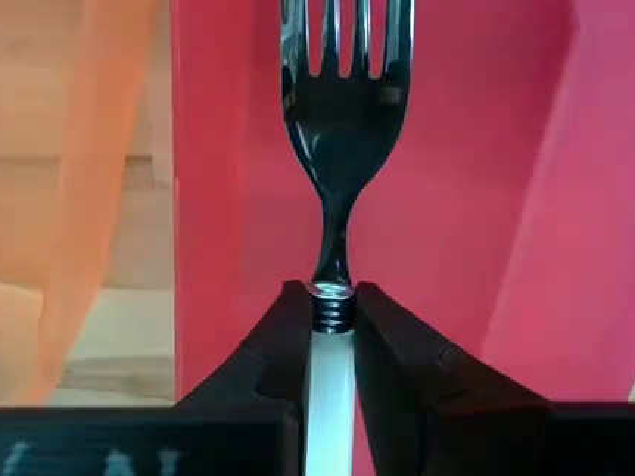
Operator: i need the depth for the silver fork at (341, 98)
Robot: Approximately 0.095 m
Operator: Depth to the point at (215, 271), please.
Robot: Approximately 0.196 m
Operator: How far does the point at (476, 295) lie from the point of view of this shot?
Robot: Approximately 0.199 m
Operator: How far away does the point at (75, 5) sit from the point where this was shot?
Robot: Approximately 0.154 m
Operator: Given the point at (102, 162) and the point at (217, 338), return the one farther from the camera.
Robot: The point at (217, 338)
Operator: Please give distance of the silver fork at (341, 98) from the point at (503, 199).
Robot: Approximately 0.110 m
